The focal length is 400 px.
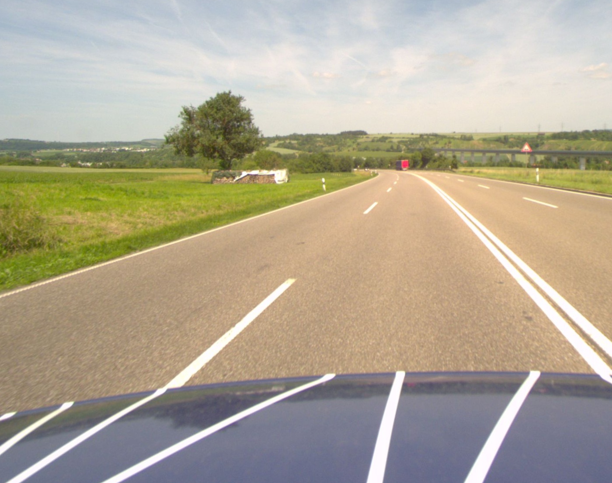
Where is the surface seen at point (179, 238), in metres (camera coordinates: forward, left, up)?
(11.06, 2.99, 0.16)

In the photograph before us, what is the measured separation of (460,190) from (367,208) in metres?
10.8

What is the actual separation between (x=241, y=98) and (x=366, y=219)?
147 feet

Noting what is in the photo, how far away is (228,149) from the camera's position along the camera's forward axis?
5072cm

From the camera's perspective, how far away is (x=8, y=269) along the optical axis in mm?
8331

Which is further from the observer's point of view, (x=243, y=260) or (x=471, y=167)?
(x=471, y=167)

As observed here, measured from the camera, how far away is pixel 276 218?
1456 centimetres

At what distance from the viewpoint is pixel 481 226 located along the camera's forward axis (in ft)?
32.3

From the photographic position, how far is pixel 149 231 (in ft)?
41.9

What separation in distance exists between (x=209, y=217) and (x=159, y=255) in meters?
5.87

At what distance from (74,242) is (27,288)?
405 centimetres

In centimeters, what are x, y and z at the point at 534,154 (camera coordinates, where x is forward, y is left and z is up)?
(2823, -1824, 668)

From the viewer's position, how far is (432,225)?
418 inches

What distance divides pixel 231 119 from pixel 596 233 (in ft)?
154

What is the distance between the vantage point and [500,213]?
39.6 ft

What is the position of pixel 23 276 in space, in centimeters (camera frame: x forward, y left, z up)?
(787, 437, -45)

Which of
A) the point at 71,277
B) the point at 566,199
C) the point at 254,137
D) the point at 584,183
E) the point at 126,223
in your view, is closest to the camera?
the point at 71,277

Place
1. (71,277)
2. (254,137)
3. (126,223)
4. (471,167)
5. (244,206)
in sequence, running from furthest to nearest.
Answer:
(471,167) > (254,137) > (244,206) > (126,223) > (71,277)

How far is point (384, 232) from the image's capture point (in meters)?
9.93

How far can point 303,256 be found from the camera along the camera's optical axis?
8.10 metres

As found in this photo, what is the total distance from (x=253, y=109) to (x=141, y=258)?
47.8m

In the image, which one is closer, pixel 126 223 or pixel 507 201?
pixel 126 223

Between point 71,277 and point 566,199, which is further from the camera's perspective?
point 566,199
